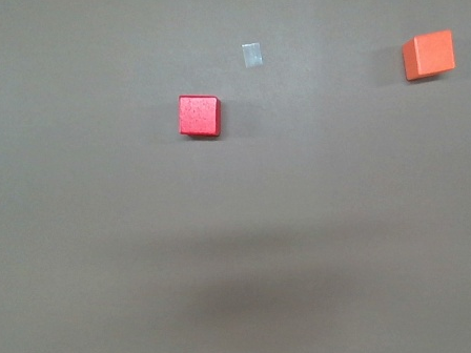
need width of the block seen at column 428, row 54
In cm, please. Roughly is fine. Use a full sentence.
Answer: The true width of the block seen at column 428, row 54 is 6 centimetres.
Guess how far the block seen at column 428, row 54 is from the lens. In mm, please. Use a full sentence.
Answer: From the viewpoint of this photo, the block seen at column 428, row 54 is 533 millimetres away.
